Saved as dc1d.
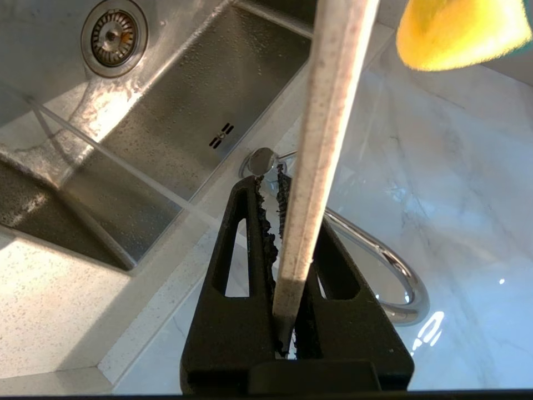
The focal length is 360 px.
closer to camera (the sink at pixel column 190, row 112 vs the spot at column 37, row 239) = spot at column 37, row 239
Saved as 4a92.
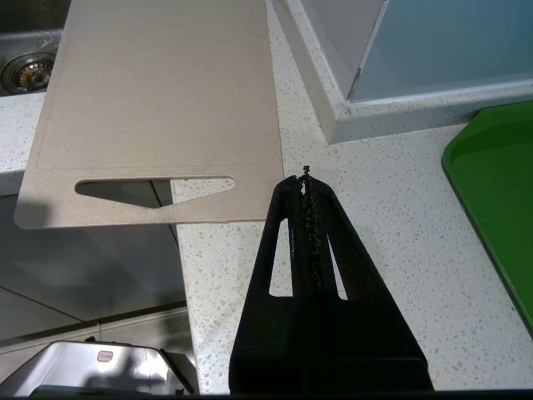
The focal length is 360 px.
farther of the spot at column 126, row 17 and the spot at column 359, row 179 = spot at column 126, row 17
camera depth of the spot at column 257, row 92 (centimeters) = 41.3
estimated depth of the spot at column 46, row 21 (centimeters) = 71.0
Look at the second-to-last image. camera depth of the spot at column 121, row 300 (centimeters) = 51.1
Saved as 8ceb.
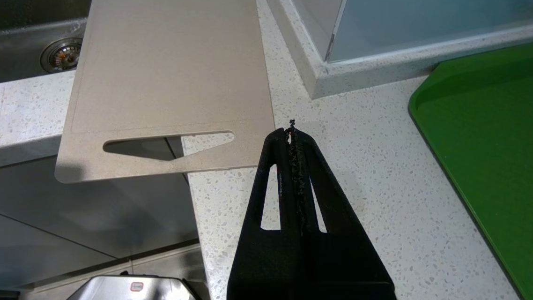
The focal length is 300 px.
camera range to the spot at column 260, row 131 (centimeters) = 35.7
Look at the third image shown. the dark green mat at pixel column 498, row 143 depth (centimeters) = 35.8
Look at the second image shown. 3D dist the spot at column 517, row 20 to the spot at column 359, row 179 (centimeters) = 19.7
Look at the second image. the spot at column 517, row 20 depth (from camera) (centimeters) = 31.3
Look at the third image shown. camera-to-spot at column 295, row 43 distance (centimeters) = 39.6
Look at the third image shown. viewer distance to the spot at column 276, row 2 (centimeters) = 43.9
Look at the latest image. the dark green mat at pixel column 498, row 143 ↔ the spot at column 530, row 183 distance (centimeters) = 5.3
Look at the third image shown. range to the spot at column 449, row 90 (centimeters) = 39.1
